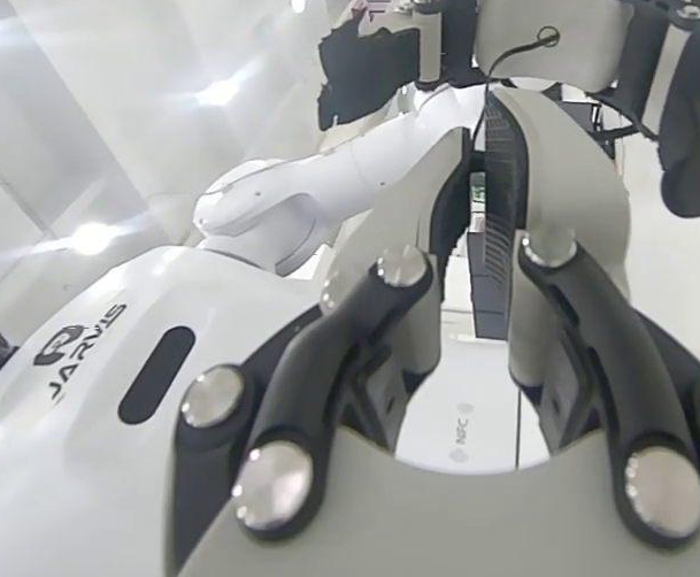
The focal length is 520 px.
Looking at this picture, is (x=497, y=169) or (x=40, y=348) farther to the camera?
(x=40, y=348)

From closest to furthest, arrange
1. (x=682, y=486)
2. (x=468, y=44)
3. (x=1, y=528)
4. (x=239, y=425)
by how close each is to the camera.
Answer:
(x=682, y=486), (x=239, y=425), (x=468, y=44), (x=1, y=528)

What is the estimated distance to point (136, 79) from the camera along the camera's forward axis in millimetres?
5109

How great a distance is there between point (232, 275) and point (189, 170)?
18.666 ft

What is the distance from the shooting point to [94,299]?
50.2cm

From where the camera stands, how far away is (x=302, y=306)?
0.497 m

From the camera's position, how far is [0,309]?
5221 mm

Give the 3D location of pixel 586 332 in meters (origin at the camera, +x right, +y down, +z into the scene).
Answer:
(0.035, 0.007, 0.074)

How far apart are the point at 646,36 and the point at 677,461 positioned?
0.140 m

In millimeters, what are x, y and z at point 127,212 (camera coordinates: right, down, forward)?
(-2070, -826, 5561)

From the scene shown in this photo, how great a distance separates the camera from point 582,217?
3.47 inches

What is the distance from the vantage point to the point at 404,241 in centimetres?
9.5

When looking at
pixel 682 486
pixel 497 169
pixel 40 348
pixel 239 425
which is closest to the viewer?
pixel 682 486

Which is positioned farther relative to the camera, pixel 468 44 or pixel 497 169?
pixel 468 44

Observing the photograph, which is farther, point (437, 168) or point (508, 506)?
point (437, 168)

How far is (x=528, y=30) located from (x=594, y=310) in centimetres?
13.6

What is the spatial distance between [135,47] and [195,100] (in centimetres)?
81.7

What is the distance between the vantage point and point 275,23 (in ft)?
20.426

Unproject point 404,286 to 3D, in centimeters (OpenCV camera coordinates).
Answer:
(0.9, -0.1, 8.5)

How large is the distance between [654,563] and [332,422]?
1.55 inches

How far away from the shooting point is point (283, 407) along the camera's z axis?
0.252 feet

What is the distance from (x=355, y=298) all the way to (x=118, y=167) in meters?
5.723

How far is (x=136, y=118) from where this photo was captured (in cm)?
522.7
